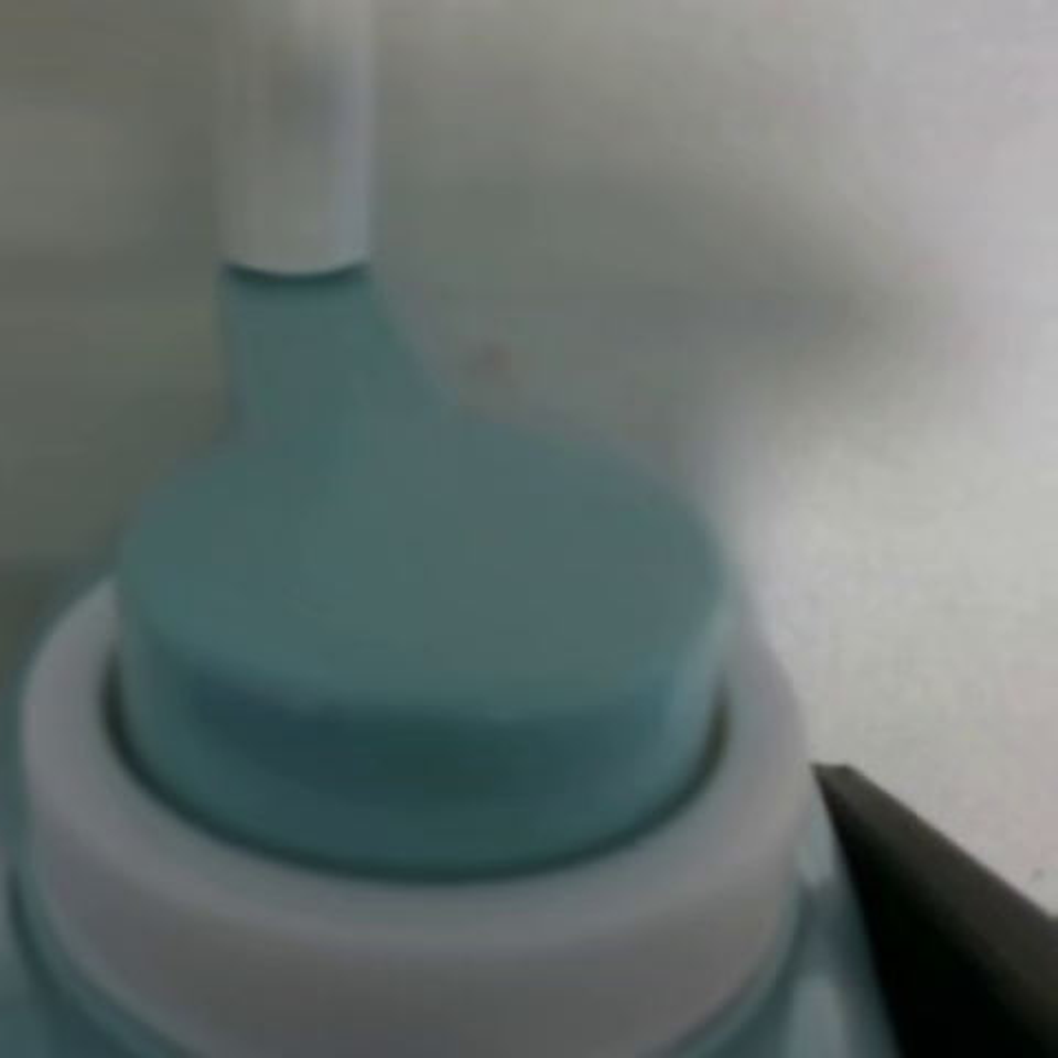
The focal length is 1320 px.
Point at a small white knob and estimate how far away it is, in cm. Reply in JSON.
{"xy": [298, 133], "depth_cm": 10.5}
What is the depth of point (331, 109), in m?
0.10
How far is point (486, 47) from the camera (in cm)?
10.2
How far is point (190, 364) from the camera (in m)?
0.12
